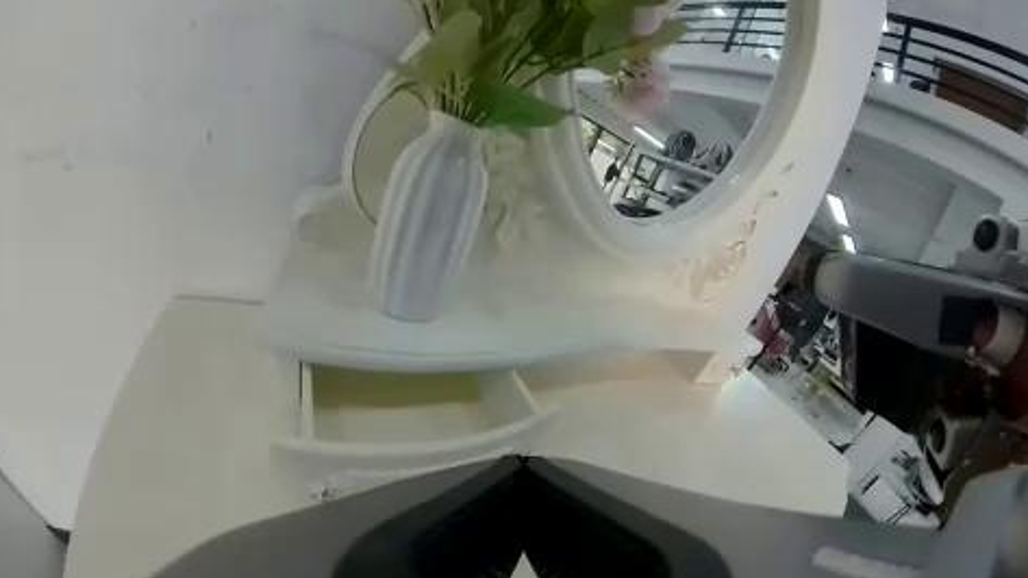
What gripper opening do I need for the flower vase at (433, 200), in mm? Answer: 56 mm
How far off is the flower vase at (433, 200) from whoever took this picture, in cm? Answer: 17.0 cm
